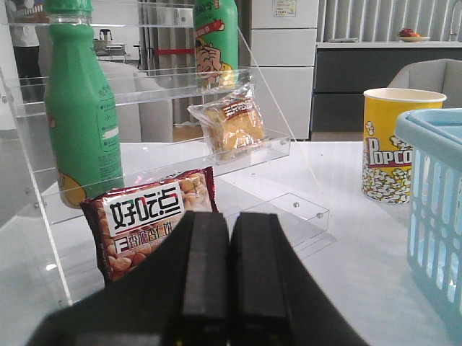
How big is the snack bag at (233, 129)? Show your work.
Real size ~ 8.6 cm
Edges: (221, 99), (243, 154)
Size in pixels = sqrt((243 - 221)**2 + (154 - 99)**2) = 59 px
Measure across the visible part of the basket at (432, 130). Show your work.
Real size ~ 20.4 cm
Edges: (428, 109), (428, 298)
Size in pixels = 298 - 109 = 189 px
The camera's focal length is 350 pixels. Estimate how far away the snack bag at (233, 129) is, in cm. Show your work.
Depth = focal length * real size / size in pixels = 350 * 8.6 / 59 = 51.0 cm
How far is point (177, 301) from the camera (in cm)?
7.1
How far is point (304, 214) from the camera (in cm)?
56.2
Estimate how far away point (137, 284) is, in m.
0.076
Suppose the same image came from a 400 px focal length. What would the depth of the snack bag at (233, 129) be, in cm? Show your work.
Depth = focal length * real size / size in pixels = 400 * 8.6 / 59 = 58.3 cm
